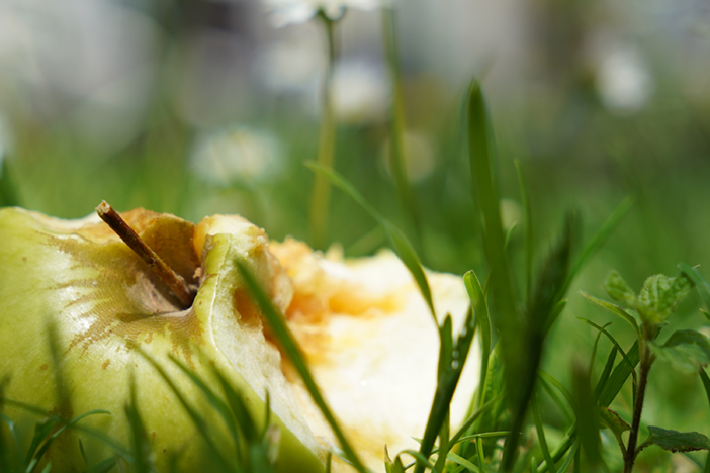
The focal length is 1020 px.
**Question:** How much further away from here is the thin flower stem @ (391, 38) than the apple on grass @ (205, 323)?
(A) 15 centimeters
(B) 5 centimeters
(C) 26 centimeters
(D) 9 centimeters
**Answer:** B

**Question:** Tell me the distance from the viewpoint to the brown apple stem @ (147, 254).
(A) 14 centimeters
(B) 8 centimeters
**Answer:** A

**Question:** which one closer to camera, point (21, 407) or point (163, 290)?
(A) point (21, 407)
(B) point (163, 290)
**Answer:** A

